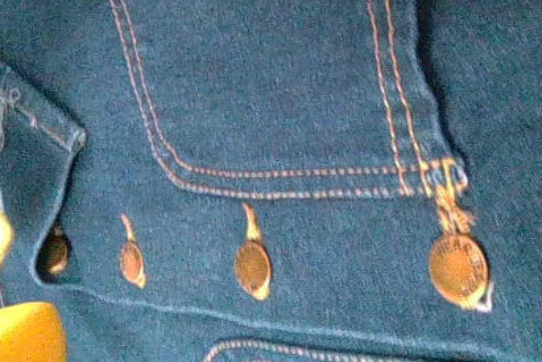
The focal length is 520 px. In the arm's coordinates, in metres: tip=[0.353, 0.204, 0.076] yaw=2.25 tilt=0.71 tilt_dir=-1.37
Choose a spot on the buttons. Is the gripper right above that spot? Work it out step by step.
Buttons: at (458, 270)
Going straight down, the gripper lands at: (438, 245)
Gap right in the picture ~ 0.005 m
Gap up in the picture ~ -0.004 m
Picture right, in the arm's axes = (cos(yaw), sin(yaw)) = (cos(2.25), sin(2.25)) = (-0.628, 0.778)
Picture up, in the arm's axes = (-sin(yaw), cos(yaw)) = (-0.778, -0.628)
Move = gap right * picture right + gap up * picture up = 0.005 * (-0.628, 0.778) + (-0.004) * (-0.778, -0.628) = (0.000, 0.006) m
Goal = tip + move = (0.353, 0.204) + (0.000, 0.006) = (0.353, 0.210) m
Length of the move = sqrt(0.000**2 + 0.006**2) = 0.006 m
Lined up (within 0.02 m)? 0.006 < 0.02, so yes
